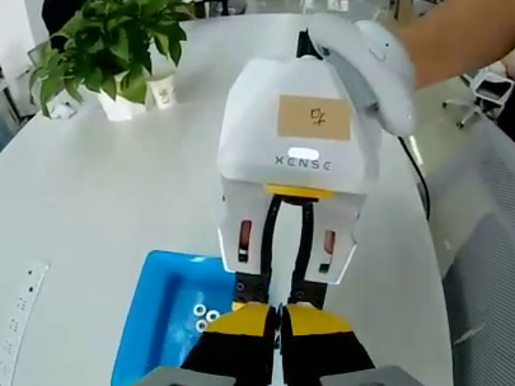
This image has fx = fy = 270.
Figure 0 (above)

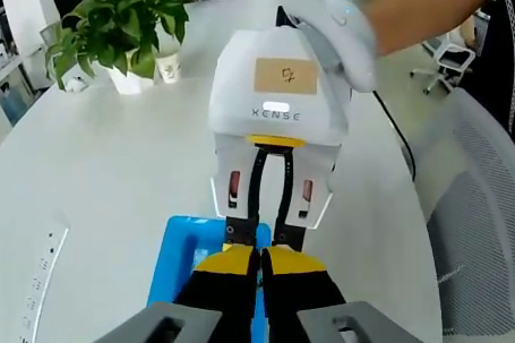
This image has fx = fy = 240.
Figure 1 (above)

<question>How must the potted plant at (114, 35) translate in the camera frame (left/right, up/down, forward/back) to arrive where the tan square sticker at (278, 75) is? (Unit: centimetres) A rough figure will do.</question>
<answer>32 centimeters to the right / 20 centimeters down / 33 centimeters back</answer>
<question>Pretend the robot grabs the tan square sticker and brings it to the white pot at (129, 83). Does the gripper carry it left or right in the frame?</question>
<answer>left</answer>
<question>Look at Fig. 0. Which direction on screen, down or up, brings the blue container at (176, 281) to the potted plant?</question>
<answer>up</answer>
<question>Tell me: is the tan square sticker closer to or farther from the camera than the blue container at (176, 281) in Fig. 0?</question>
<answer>closer</answer>
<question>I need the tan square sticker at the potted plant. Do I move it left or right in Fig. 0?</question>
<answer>left</answer>
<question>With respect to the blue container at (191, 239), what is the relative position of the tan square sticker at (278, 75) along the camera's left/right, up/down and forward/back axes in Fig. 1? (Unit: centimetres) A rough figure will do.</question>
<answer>9 centimeters to the right / 16 centimeters up / 19 centimeters back</answer>
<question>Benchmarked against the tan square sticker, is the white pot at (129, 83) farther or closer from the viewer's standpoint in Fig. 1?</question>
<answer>farther</answer>
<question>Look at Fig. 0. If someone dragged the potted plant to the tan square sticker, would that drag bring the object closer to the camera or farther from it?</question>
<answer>closer</answer>
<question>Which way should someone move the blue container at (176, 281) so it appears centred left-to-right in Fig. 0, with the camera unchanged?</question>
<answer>right</answer>
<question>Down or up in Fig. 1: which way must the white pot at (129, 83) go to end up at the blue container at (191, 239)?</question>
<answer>down</answer>
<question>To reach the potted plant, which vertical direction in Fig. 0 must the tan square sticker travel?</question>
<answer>up</answer>
